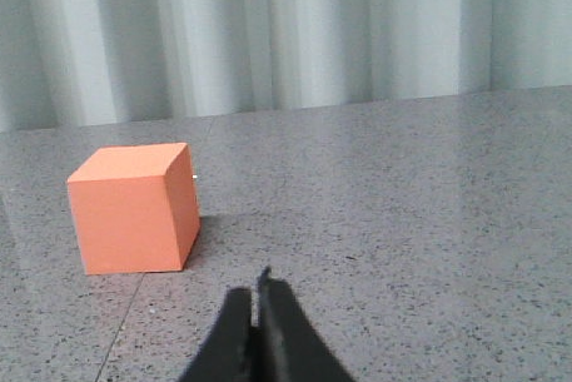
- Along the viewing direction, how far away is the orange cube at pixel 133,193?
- approximately 355 mm
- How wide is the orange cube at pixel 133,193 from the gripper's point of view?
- approximately 81 mm
